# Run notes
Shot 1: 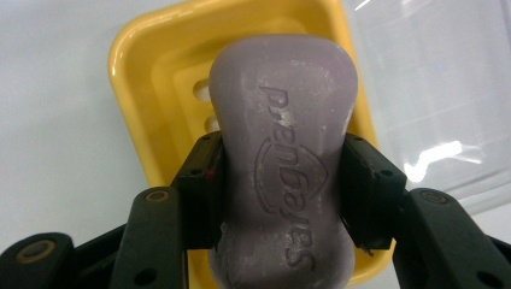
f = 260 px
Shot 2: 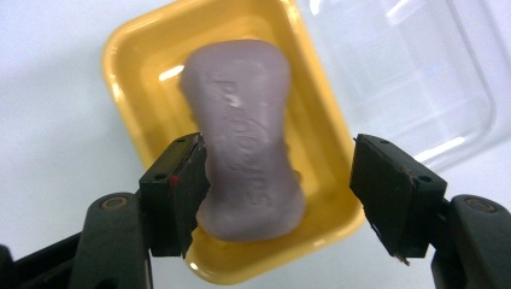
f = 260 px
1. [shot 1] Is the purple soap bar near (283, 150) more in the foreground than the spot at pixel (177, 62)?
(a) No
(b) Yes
b
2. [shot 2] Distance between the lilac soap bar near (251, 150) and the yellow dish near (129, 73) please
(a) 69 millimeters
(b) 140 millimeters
a
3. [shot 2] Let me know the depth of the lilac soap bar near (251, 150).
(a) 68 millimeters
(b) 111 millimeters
b
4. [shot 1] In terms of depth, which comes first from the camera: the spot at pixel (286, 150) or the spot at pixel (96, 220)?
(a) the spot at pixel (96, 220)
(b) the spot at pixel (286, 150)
b
